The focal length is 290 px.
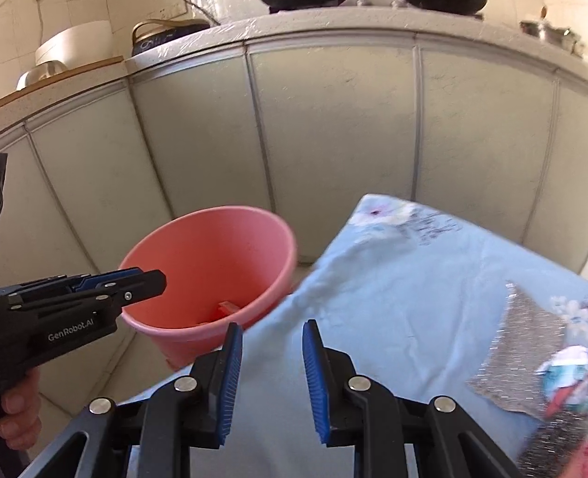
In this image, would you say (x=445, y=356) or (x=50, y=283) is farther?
(x=445, y=356)

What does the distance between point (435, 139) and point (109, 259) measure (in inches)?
35.66

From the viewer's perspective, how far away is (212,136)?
2.426ft

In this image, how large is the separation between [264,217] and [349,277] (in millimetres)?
151

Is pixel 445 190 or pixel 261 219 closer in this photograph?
pixel 261 219

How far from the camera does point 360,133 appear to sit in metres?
0.66

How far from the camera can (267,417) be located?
0.18m

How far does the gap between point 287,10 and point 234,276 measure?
80.7 cm

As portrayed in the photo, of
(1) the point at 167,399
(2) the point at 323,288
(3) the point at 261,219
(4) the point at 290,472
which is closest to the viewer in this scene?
(1) the point at 167,399

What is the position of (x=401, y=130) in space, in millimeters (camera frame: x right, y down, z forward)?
(261, -263, 623)

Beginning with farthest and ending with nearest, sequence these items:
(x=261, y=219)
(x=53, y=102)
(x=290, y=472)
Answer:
(x=53, y=102), (x=261, y=219), (x=290, y=472)

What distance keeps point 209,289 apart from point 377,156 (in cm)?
50.7

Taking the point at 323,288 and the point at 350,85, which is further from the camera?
the point at 350,85

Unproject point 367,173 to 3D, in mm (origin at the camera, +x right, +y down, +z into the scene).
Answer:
(192, -171, 713)

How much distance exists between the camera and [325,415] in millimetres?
68

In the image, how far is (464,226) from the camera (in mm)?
307

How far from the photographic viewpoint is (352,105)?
2.018 ft

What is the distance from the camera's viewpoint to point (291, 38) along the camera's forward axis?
1.779 feet

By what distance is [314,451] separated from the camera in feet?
0.51

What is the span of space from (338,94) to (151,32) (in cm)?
66.8

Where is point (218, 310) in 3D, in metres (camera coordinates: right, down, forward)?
(-0.128, 0.122, 0.467)

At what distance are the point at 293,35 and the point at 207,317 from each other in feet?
2.05

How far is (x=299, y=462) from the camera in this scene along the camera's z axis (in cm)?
14.9
